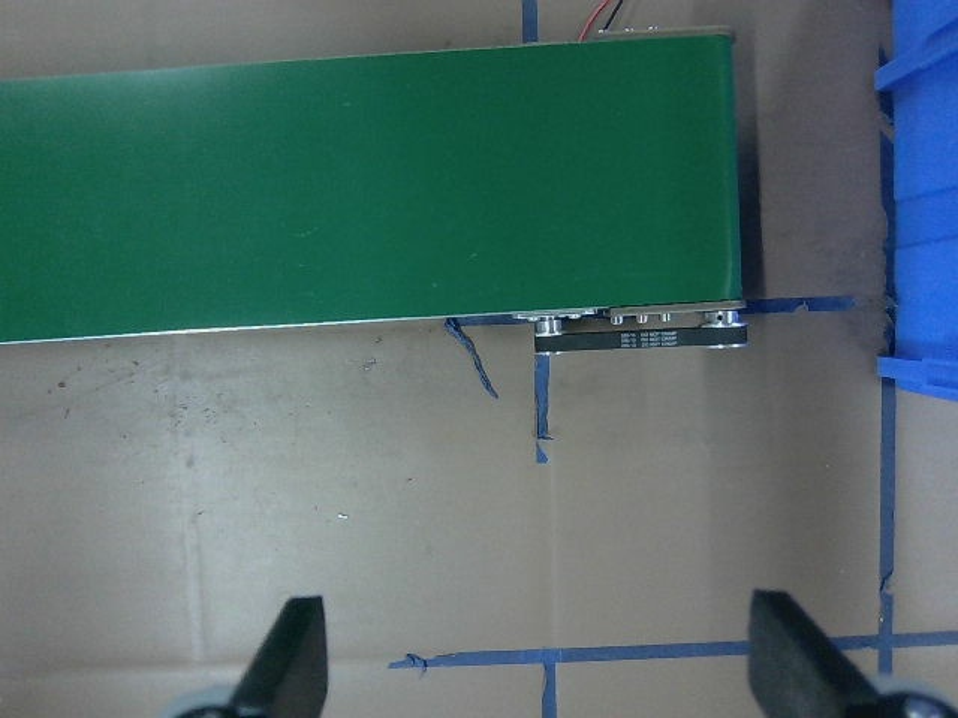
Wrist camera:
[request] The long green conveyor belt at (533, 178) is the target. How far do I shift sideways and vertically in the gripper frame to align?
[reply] Right 1.7cm and up 13.4cm.
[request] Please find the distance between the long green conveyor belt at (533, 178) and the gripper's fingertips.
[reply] 28.8cm.
